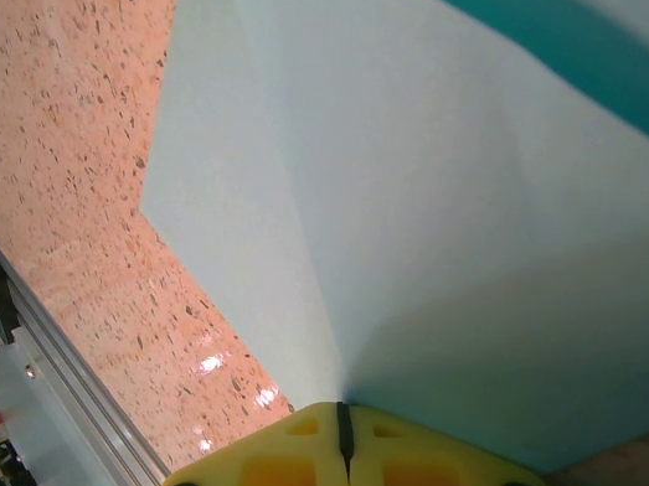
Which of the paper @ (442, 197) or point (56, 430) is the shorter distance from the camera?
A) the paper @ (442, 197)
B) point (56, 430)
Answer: A
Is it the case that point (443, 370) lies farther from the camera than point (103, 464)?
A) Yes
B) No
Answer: B
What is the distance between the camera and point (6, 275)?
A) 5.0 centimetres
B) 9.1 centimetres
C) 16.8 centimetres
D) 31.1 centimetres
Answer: D
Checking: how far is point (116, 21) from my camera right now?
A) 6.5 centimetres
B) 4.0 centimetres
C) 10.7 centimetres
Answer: C
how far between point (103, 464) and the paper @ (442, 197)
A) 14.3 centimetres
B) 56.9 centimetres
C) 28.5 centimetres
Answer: C
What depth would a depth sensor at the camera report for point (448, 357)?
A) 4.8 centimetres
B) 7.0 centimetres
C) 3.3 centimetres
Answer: B
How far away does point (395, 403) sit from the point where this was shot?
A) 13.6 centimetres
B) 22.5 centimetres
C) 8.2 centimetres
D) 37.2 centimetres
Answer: C
